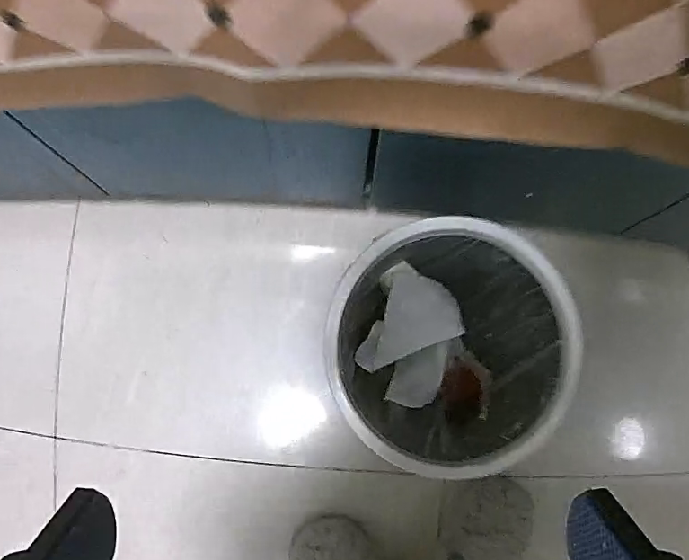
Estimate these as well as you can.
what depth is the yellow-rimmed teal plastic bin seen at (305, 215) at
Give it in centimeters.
I'd need a view that shows the yellow-rimmed teal plastic bin, and this one doesn't.
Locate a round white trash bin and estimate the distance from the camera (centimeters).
(561, 299), 48.5 centimetres
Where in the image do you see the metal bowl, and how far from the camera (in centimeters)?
I can't tell, because I don't see any metal bowl.
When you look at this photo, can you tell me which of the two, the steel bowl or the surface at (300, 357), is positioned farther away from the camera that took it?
I don't see the steel bowl anywhere in the frame.
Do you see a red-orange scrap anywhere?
Yes.
